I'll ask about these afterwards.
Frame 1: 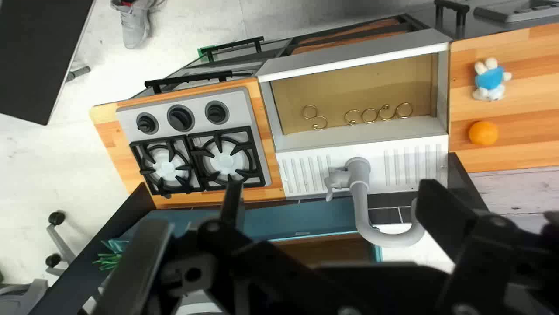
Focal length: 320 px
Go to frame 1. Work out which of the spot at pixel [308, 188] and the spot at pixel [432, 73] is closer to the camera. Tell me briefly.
Going with the spot at pixel [432, 73].
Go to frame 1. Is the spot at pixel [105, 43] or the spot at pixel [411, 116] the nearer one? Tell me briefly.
Looks like the spot at pixel [411, 116].
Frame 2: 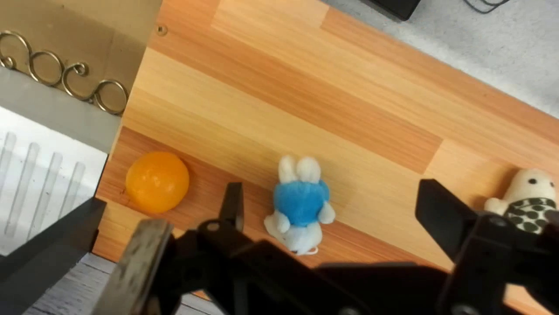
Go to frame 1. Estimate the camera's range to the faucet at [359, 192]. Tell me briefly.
The faucet at [359, 192] sits about 23.3 in away.
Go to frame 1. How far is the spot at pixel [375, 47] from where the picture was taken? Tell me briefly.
25.1 in.
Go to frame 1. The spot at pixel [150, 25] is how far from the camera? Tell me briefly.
The camera is 53.1 in from the spot at pixel [150, 25].
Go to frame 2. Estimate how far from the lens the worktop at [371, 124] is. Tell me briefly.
9.6 in from the camera.
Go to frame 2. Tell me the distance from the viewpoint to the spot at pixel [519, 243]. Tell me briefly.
Looks like 4.4 in.
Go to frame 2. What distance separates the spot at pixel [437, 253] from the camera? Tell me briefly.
Estimated at 10.4 in.
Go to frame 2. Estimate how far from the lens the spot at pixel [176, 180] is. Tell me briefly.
Around 8.9 in.
